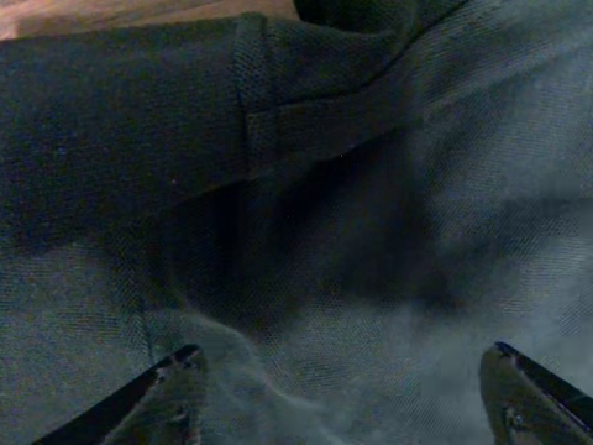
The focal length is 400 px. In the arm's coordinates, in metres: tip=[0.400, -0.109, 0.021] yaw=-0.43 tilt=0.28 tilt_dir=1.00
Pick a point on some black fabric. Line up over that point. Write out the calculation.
Black fabric: pixel (442, 186)
Going straight down, the gripper lands at: (339, 326)
Gap right in the image ≈ 0.028 m
Gap up in the image ≈ 0.040 m
Image right, in the arm's axes = (cos(yaw), sin(yaw)) = (cos(-0.43), sin(-0.43)) = (0.909, -0.417)
Image up, in the arm's axes = (-sin(yaw), cos(yaw)) = (0.417, 0.909)
Move = gap right × image right + gap up × image up = 0.028 × (0.909, -0.417) + 0.040 × (0.417, 0.909) = (0.042, 0.025) m
New position = tip + move = (0.400, -0.109) + (0.042, 0.025) = (0.442, -0.084) m
Distance to move = √(0.042² + 0.025²) = 0.049 m
Lined up to begin with (within 0.02 m)? 0.049 ≥ 0.02, so no
